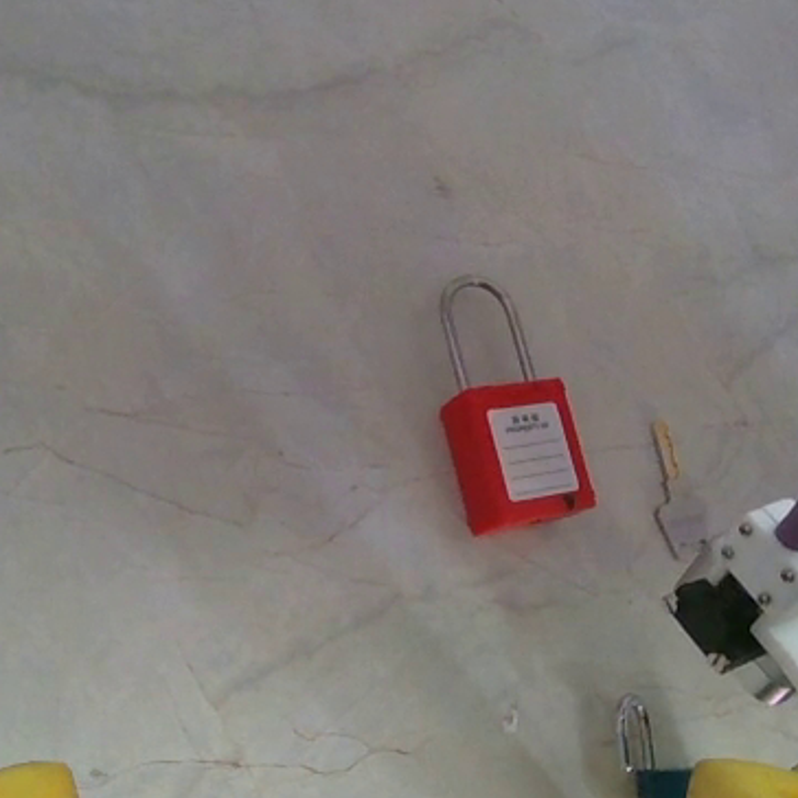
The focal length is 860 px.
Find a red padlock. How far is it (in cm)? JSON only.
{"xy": [516, 457], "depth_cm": 27.3}
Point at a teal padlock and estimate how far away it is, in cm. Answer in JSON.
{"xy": [656, 790], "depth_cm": 27.6}
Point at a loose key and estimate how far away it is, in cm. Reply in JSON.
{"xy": [678, 505], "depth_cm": 31.9}
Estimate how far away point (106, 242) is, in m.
0.259
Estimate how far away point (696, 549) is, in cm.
31.8
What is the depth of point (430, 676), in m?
0.266
